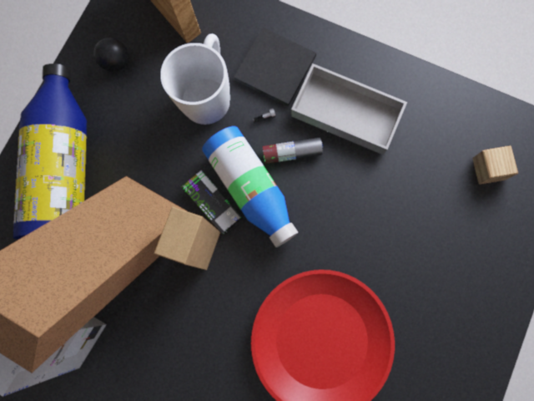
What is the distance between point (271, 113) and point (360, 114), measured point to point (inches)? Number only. 4.3
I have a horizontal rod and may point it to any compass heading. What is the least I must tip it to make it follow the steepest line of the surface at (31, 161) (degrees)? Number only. 10
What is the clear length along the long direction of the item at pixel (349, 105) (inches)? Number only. 4.6
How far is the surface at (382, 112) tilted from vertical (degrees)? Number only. 90
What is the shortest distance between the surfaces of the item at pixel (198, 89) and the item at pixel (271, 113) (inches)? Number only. 1.3
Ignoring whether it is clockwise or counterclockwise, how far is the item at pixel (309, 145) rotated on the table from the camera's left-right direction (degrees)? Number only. 9
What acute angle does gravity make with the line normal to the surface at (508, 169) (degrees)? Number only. 1
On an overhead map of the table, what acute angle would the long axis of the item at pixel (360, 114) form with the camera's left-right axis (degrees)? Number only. 24
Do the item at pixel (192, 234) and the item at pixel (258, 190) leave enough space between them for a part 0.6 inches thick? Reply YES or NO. YES
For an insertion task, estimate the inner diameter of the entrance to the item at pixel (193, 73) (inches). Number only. 2.6
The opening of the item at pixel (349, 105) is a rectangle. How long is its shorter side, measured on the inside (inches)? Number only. 2.3
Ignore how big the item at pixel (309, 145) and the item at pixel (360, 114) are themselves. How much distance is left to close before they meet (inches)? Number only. 0.6
